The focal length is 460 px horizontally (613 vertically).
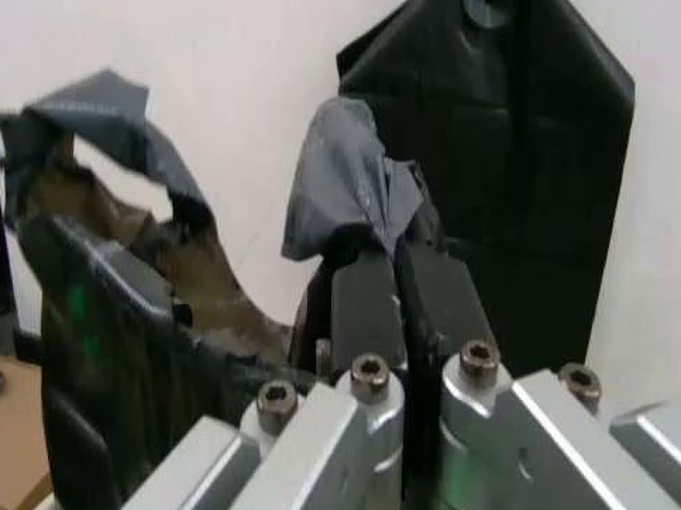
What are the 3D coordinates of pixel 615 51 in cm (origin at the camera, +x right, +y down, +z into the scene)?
(27.7, -15.4, 45.5)

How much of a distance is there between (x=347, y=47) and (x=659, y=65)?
12.71 inches

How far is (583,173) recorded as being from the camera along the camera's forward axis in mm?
466

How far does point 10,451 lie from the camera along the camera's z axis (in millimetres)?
588

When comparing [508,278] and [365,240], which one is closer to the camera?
[365,240]

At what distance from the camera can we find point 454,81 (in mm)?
487

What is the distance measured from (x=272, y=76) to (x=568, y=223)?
1.222ft

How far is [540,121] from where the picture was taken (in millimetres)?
468

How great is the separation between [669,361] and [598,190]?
186 millimetres

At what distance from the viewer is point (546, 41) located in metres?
0.447

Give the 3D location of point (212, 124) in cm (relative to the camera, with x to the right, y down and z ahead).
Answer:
(-17.5, -13.4, 62.9)

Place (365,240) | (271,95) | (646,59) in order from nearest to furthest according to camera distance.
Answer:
(365,240) < (646,59) < (271,95)

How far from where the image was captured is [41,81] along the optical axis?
70.1 cm

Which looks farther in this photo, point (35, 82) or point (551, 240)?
point (35, 82)

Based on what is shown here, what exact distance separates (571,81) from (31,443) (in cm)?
72.0

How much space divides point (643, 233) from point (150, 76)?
634 millimetres

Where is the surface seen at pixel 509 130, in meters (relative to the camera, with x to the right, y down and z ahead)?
(0.179, -0.099, 0.481)

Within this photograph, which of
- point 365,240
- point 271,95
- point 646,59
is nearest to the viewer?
point 365,240

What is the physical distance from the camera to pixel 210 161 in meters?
0.644

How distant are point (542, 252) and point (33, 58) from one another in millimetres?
750

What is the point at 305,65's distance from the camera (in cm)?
56.6

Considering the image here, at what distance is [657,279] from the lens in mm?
499
